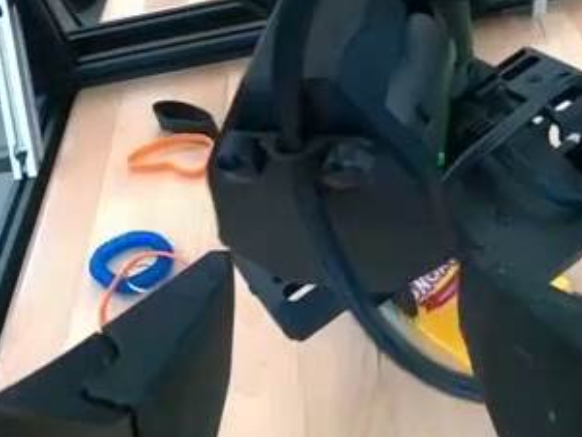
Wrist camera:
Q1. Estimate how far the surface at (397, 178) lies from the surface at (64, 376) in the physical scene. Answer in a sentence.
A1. A string stretched from the surface at (64, 376) to the surface at (397, 178) would measure 9.8 cm.

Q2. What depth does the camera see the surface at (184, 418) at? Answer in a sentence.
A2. The estimated depth of the surface at (184, 418) from the camera is 7.5 cm.

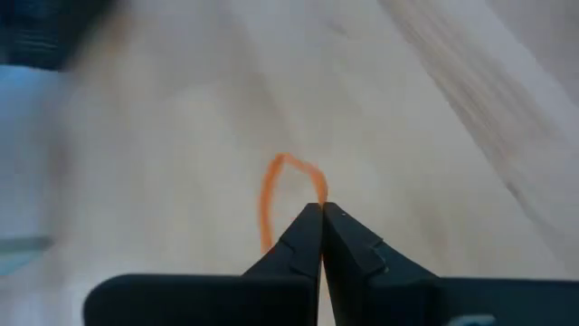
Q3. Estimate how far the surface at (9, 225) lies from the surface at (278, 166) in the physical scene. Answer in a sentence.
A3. A string stretched from the surface at (278, 166) to the surface at (9, 225) would measure 37.0 cm.

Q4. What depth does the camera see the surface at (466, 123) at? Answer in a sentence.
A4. The estimated depth of the surface at (466, 123) from the camera is 16.5 cm.

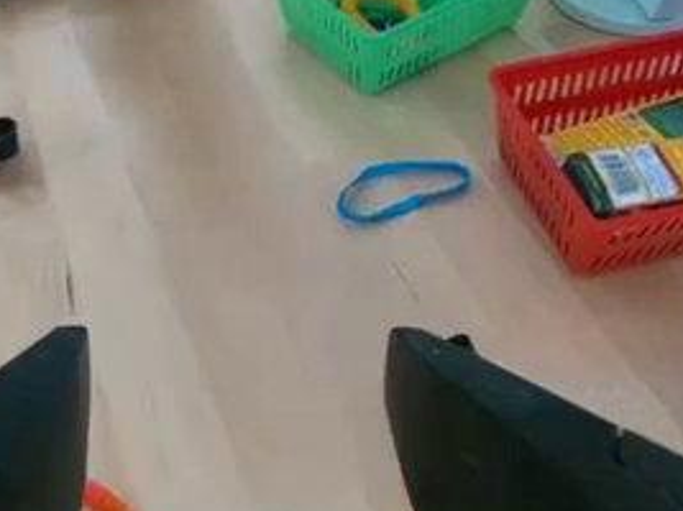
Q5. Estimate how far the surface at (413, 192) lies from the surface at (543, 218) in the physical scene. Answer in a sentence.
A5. A string stretched from the surface at (543, 218) to the surface at (413, 192) would measure 6.8 cm.

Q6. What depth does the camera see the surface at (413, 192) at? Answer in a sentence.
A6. The estimated depth of the surface at (413, 192) from the camera is 47.7 cm.

